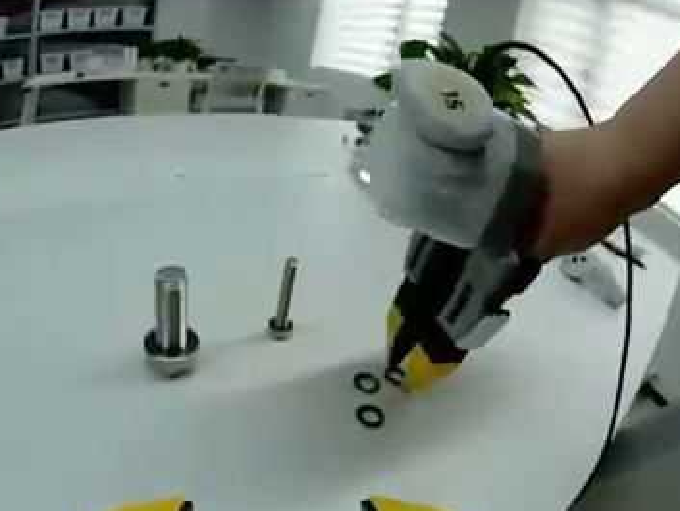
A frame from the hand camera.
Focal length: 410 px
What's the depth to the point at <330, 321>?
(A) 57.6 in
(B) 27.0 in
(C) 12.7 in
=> C
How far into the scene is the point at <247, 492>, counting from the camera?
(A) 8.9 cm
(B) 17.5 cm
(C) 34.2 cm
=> B
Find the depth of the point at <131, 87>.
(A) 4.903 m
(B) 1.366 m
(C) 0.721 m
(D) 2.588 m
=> D
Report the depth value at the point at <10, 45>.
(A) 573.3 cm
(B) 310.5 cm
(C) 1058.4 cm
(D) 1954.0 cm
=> B
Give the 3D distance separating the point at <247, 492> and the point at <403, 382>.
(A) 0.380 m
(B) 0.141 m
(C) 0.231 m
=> B
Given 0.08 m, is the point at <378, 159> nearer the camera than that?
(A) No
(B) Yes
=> A
